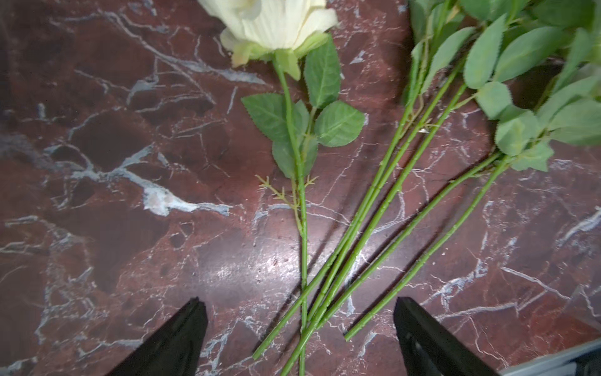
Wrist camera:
> Left or right: which way must the jaws travel to line up with the green stem @ <505, 161>?
Right.
> Report the green stem @ <505, 161>'s offset above or below the gripper's aim line in the gripper's frame. Give it in cm.
1.0 cm up.
